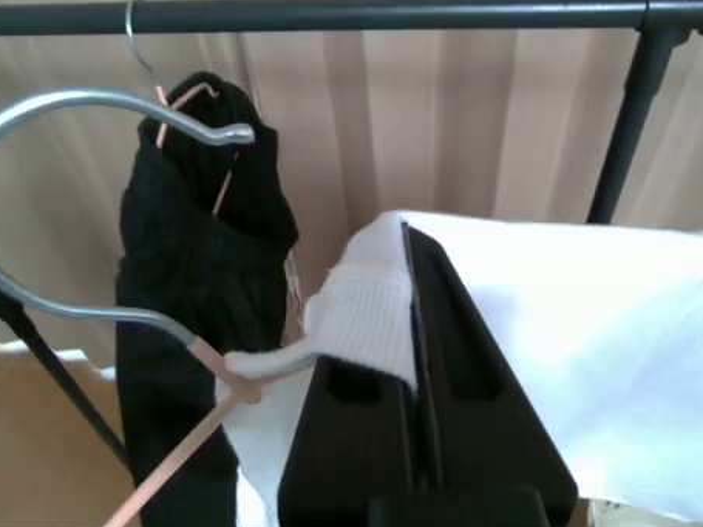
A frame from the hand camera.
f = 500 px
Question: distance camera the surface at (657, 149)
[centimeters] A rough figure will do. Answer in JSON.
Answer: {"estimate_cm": 79}

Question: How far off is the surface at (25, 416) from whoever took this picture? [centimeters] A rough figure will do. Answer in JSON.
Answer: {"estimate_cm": 147}

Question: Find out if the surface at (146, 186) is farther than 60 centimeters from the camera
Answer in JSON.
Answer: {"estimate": false}

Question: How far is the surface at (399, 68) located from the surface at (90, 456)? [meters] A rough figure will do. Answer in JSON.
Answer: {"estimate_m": 1.30}

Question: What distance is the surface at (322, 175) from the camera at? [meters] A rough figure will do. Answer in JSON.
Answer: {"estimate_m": 0.93}

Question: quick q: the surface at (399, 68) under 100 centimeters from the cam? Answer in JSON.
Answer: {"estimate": true}

